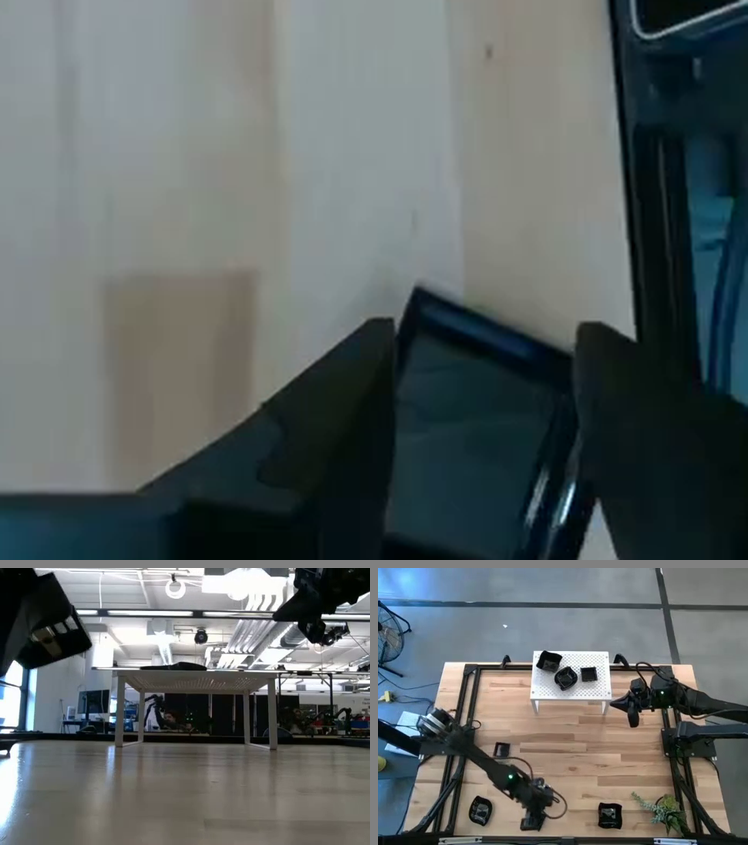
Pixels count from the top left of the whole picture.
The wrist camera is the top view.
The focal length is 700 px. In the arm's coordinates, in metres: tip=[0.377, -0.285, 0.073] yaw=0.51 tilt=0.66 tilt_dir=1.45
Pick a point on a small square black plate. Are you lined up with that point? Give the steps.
Small square black plate: pixel (468, 487)
Spot straight below the gripper: (378, 357)
Offset right in the image ≈ 0.023 m
Offset up in the image ≈ -0.030 m
Image right, in the arm's axes = (cos(yaw), sin(yaw)) = (cos(0.51), sin(0.51)) = (0.873, 0.488)
Image up, in the arm's axes = (-sin(yaw), cos(yaw)) = (-0.488, 0.873)
Move = offset right × image right + offset up × image up = 0.023 × (0.873, 0.488) + (-0.030) × (-0.488, 0.873) = (0.035, -0.015) m
Target = tip + move = (0.377, -0.285) + (0.035, -0.015) = (0.412, -0.300) m
Length of the move = √(0.035² + (-0.015)²) = 0.038 m
Lined up (within 0.02 m)? 0.038 ≥ 0.02, so no
